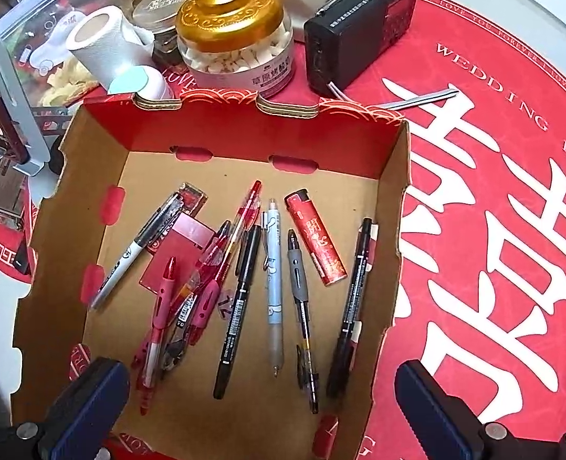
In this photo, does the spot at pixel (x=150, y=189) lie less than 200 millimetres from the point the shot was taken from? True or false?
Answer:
false
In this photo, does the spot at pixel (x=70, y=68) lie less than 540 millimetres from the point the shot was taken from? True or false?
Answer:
true
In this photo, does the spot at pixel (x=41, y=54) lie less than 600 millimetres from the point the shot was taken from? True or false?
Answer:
true
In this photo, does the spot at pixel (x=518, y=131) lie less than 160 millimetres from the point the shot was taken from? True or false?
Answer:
false
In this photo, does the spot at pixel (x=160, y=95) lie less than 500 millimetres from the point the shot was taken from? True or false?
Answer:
true
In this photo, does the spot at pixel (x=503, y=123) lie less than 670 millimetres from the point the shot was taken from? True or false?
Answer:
true
